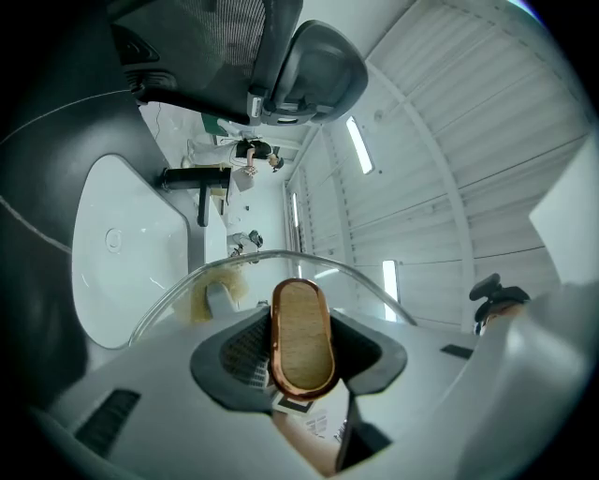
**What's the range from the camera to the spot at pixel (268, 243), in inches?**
It's roughly 175 inches from the lens.

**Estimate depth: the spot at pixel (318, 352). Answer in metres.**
Somewhere near 0.07 metres.

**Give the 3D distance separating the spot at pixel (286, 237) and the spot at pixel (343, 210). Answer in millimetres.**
Around 2337 millimetres.

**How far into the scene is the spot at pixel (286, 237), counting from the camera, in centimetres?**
Looks like 461 centimetres.

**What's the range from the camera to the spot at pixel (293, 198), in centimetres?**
Its depth is about 456 centimetres.

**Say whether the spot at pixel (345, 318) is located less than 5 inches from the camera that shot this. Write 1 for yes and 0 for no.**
1

